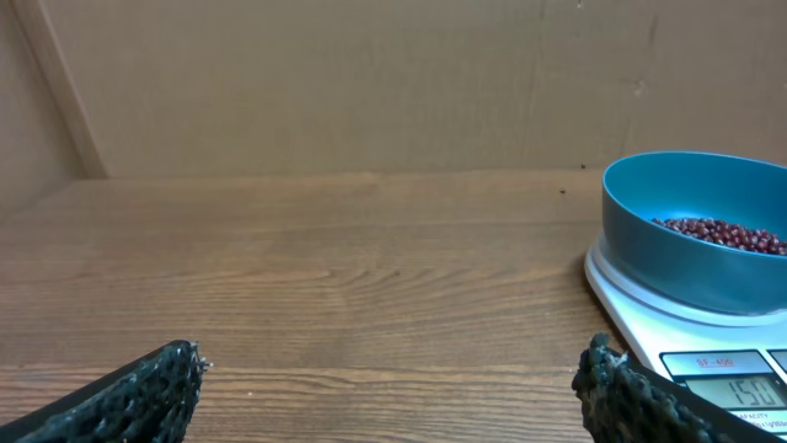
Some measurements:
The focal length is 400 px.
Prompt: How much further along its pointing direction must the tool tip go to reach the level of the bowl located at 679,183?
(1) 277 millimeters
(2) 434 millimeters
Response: 1

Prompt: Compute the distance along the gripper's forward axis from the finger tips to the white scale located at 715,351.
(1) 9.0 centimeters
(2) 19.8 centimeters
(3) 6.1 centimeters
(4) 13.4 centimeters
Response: 4

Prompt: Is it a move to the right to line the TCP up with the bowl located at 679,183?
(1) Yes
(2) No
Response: 1

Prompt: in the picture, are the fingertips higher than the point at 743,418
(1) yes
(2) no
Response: 1

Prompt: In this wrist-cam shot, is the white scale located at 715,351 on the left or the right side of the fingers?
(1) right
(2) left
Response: 1

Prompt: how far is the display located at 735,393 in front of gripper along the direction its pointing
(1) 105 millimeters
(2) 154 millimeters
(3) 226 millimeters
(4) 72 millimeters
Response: 1

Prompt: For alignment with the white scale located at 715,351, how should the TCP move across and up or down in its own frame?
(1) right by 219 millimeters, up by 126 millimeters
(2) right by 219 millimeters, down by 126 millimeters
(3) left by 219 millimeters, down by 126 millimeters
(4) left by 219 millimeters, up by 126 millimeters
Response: 2

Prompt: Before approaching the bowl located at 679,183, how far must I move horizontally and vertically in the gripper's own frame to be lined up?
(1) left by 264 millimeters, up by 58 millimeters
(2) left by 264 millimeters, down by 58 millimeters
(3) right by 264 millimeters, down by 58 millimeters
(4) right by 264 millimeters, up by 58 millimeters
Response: 3

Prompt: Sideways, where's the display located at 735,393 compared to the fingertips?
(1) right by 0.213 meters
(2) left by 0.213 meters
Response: 1

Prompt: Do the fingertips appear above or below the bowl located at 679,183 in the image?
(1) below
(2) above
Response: 1

